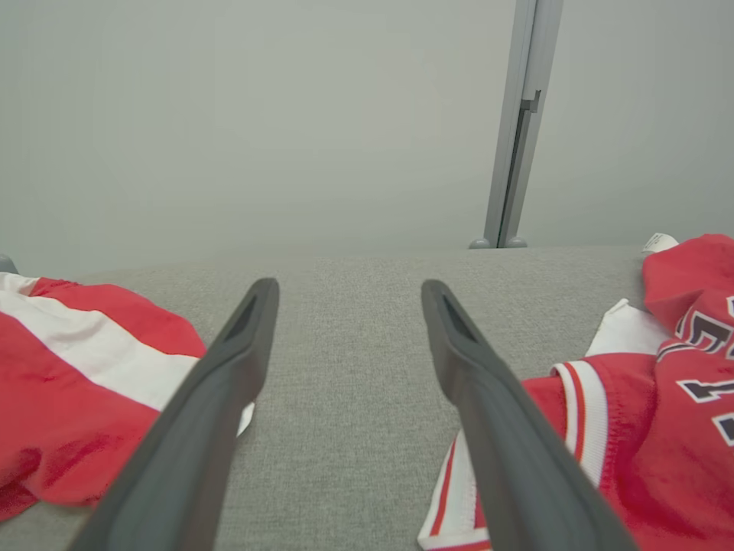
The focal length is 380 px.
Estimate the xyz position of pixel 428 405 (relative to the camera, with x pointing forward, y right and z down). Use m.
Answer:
(0.225, 0.037, 0.078)

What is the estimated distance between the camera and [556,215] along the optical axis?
70.1 centimetres

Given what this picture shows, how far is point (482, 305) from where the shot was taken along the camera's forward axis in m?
0.312

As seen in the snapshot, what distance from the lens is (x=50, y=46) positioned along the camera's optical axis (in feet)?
1.739

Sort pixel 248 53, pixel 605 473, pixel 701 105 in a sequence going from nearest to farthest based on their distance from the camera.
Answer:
pixel 605 473, pixel 248 53, pixel 701 105

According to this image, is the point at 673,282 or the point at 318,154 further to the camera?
the point at 318,154

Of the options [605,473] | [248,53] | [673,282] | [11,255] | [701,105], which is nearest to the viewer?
[605,473]

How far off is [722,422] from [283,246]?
0.652 meters

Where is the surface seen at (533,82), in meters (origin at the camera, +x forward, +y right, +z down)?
(0.586, 0.266, -0.309)

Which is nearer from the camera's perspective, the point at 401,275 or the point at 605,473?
the point at 605,473

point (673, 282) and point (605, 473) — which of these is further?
point (673, 282)

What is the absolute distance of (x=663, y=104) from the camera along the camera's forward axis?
602mm

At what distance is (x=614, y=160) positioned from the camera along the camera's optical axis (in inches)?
25.52

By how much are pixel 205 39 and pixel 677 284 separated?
0.657m

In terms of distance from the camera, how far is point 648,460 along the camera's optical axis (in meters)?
0.161

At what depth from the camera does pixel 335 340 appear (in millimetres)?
278

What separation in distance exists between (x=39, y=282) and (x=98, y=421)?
0.166 metres

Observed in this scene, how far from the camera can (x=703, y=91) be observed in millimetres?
591

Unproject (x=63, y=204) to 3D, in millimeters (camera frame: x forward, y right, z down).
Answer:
(657, -557, -129)

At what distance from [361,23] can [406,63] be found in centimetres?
8.7

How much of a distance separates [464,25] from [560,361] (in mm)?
518

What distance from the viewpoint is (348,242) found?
0.715 m

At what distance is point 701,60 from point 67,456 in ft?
2.939
